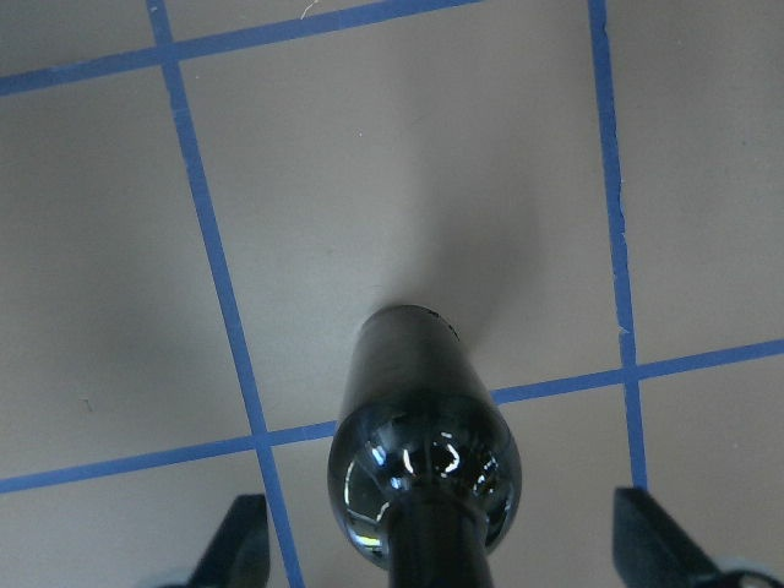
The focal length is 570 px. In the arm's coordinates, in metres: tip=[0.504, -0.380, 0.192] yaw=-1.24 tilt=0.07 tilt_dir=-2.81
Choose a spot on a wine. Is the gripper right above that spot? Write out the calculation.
Wine: at (423, 403)
Spot straight below the gripper: (431, 457)
Error right in the picture ≈ -0.001 m
Error up in the picture ≈ 0.012 m
Picture right, in the arm's axes = (cos(yaw), sin(yaw)) = (cos(-1.24), sin(-1.24)) = (0.325, -0.946)
Picture up, in the arm's axes = (-sin(yaw), cos(yaw)) = (0.946, 0.325)
Move = error right × picture right + error up × picture up = -0.001 × (0.325, -0.946) + 0.012 × (0.946, 0.325) = (0.011, 0.005) m
New position = tip + move = (0.504, -0.380) + (0.011, 0.005) = (0.515, -0.375) m
Distance to move = √(0.011² + 0.005²) = 0.012 m
Lined up (within 0.02 m)? 0.012 < 0.02, so yes
